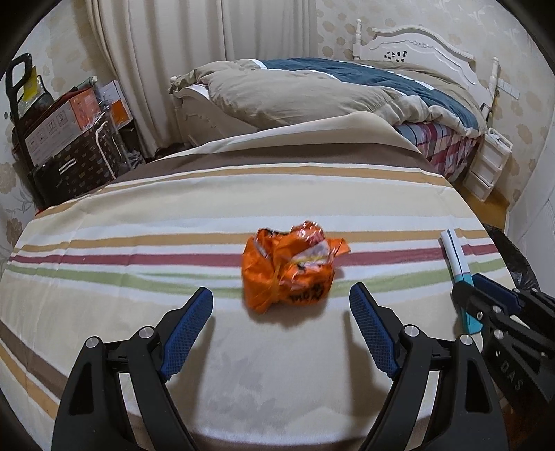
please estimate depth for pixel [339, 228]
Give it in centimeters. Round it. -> The camera is 16 centimeters from pixel [339, 228].
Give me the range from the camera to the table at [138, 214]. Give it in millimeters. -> It's about 184 millimeters away.
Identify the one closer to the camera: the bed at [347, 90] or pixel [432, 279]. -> Pixel [432, 279], by the look of it.
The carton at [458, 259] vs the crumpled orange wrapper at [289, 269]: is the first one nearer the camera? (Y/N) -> N
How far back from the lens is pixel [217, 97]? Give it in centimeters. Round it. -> Around 46 centimeters.
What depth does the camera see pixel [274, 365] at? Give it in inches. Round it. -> 4 inches from the camera.
